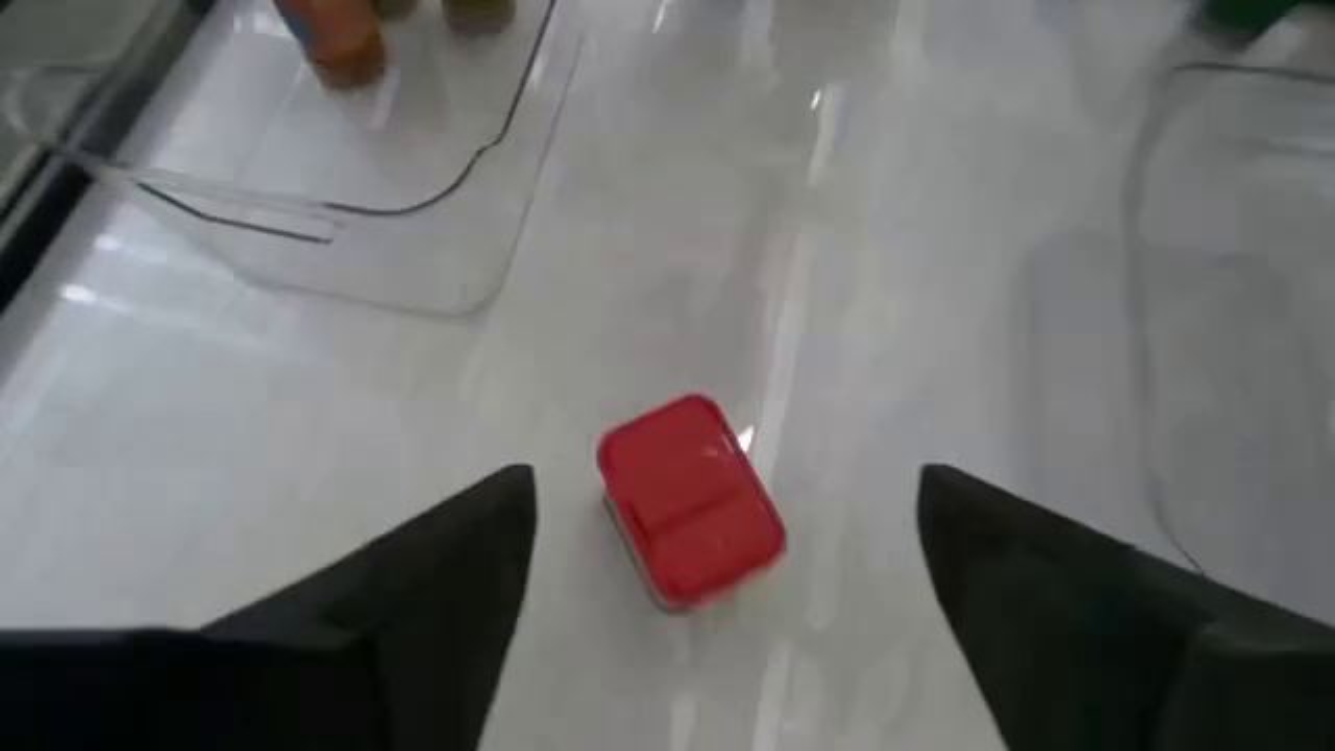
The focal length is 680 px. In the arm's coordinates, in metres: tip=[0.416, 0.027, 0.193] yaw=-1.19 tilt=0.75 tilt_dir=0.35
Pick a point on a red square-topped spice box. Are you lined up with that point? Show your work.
Red square-topped spice box: at (689, 501)
Where the gripper would land, going straight down: (691, 583)
Offset right in the picture: about -0.001 m
Offset up in the picture: about 0.026 m
Picture right, in the arm's axes = (cos(yaw), sin(yaw)) = (cos(-1.19), sin(-1.19)) = (0.372, -0.928)
Picture up, in the arm's axes = (-sin(yaw), cos(yaw)) = (0.928, 0.372)
Move = offset right * picture right + offset up * picture up = -0.001 * (0.372, -0.928) + 0.026 * (0.928, 0.372) = (0.024, 0.011) m
Target = tip + move = (0.416, 0.027) + (0.024, 0.011) = (0.440, 0.038) m
Distance to move = sqrt(0.024^2 + 0.011^2) = 0.026 m
Lined up (within 0.02 m)? 0.026 >= 0.02, so no
